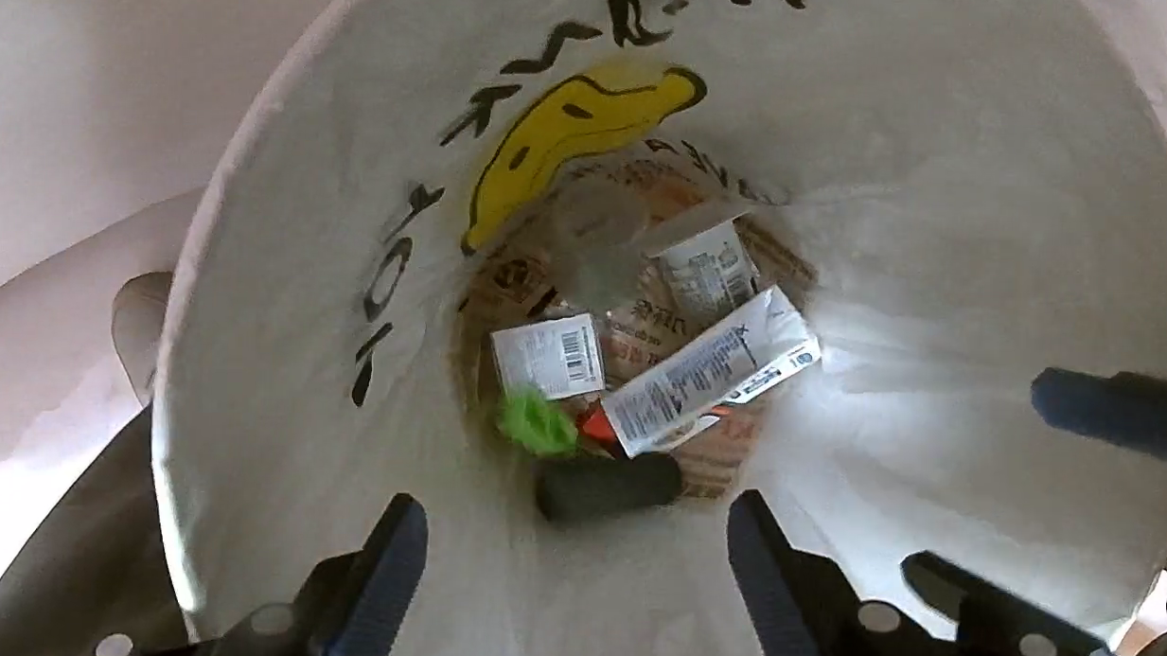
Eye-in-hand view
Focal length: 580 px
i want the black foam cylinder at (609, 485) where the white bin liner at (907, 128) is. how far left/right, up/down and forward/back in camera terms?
right 81mm, up 136mm, back 168mm
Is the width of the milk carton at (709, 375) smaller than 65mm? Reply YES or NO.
YES
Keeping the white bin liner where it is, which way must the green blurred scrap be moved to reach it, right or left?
right
